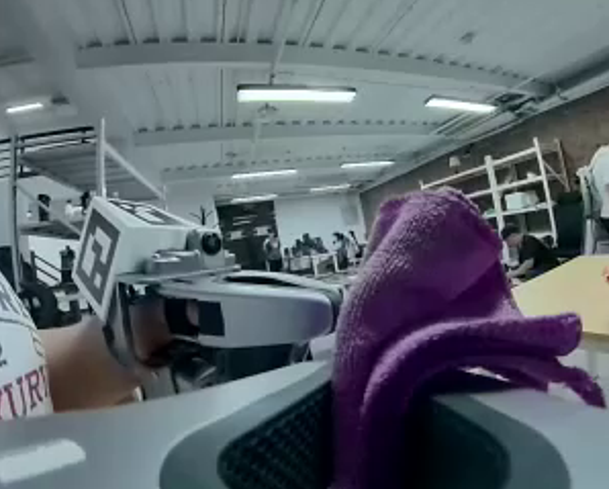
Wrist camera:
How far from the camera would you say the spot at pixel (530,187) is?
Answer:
402.7 cm
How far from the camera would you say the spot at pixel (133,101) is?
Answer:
327.3 cm
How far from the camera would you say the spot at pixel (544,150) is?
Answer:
378.1 cm
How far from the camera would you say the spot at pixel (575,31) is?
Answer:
211.5 cm
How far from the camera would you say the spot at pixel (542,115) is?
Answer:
378.1 cm
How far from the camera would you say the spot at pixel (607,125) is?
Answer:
273.2 cm
